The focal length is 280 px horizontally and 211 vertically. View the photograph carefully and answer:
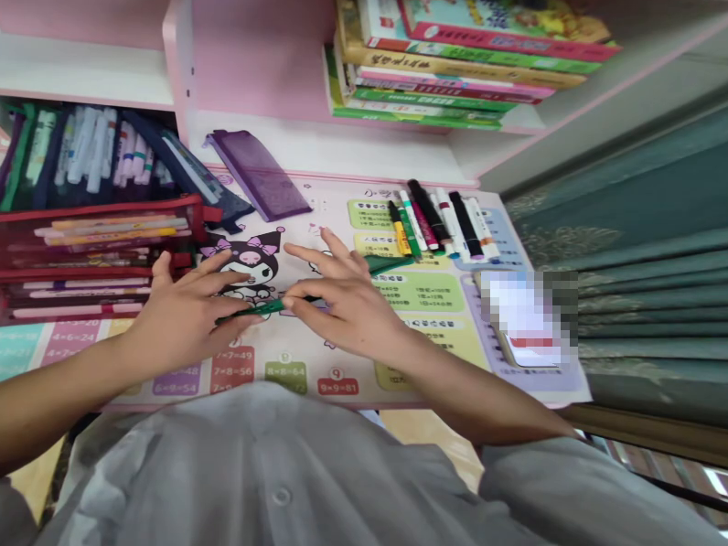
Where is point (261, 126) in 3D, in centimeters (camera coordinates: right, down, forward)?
(-16.3, -33.3, 43.6)

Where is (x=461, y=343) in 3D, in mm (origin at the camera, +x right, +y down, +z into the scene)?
(108, 115, 448)

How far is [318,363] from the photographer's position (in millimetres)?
345

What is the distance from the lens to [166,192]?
305 mm

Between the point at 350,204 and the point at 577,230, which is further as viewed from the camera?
the point at 577,230

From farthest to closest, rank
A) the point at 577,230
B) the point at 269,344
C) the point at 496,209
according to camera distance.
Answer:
1. the point at 577,230
2. the point at 496,209
3. the point at 269,344

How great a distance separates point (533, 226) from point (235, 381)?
47.15 inches

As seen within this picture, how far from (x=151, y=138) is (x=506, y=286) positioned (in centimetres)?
54.3

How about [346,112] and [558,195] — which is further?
[558,195]

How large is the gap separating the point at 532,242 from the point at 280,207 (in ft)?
3.481

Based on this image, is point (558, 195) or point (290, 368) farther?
point (558, 195)

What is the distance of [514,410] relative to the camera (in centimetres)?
32.7

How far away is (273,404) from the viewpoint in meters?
0.290

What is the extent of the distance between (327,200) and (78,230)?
0.339 m

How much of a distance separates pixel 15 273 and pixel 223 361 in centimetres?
24.6

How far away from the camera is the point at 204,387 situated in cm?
27.4

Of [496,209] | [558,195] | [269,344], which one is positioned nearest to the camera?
[269,344]

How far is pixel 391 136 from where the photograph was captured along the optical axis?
0.560 metres

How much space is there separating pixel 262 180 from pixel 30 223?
0.303m

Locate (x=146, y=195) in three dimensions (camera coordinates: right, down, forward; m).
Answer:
(-0.257, -0.126, 0.273)

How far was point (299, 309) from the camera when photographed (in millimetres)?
249

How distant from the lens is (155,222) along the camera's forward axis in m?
0.238

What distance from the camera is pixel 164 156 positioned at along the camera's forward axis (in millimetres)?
280
